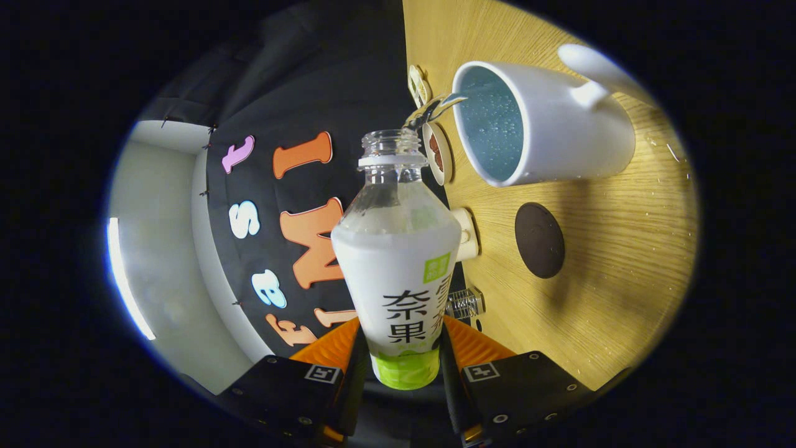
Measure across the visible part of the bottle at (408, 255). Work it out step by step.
Actual span: about 5.4 cm
Opposite edges: (344, 277), (460, 238)
Apparent span = sqrt((460 - 344)^2 + (277 - 238)^2) = 122 px
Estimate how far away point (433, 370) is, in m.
0.119
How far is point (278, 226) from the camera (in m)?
0.713
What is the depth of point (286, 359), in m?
0.067
